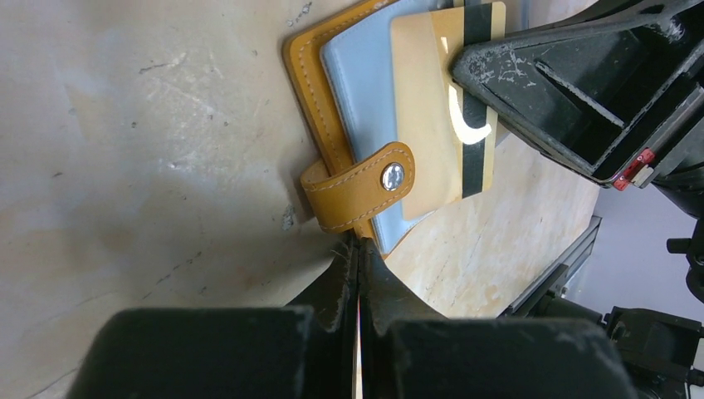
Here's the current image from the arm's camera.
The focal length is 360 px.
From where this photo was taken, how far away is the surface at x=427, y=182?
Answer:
0.157 m
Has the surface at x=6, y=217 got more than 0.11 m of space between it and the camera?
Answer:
No
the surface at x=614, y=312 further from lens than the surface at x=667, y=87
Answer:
Yes
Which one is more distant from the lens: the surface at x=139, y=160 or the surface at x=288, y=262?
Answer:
The surface at x=288, y=262
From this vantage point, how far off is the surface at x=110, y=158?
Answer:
0.082 m
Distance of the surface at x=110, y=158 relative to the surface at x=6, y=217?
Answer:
0.022 m
